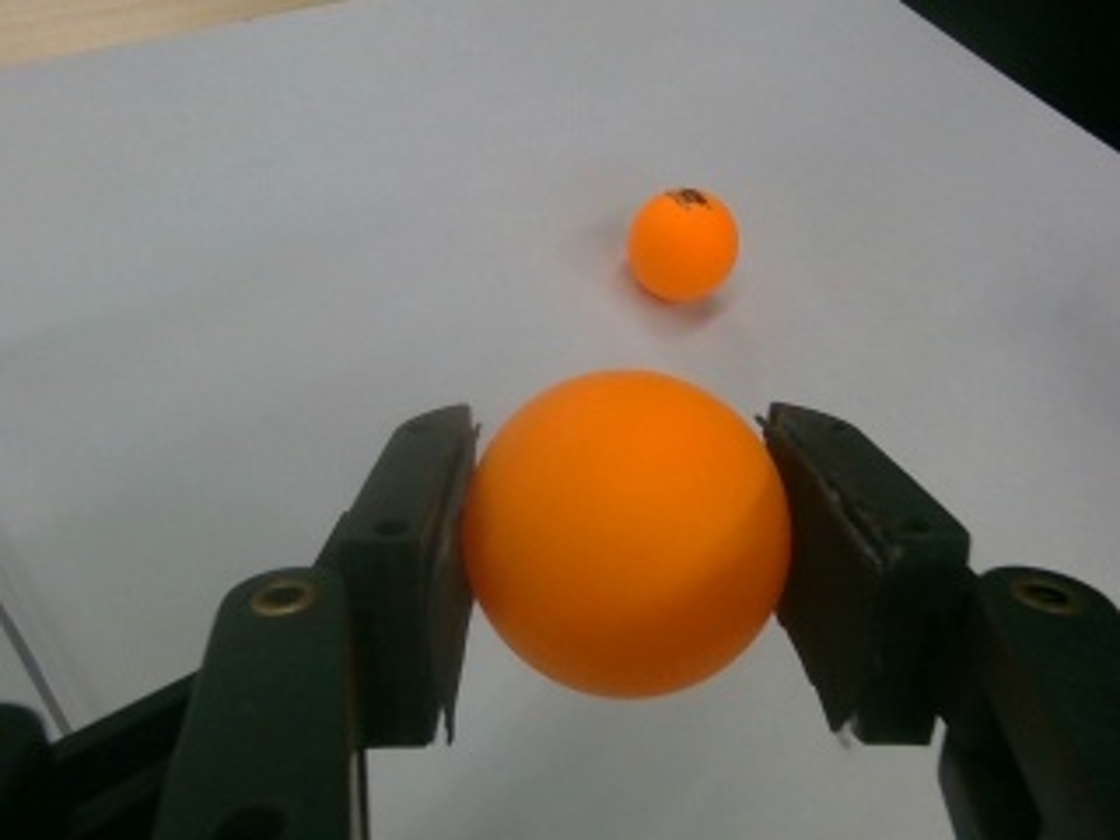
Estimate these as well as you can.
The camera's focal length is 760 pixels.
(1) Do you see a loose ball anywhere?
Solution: yes
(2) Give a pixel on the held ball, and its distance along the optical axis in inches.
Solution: column 628, row 526, 2.7 inches
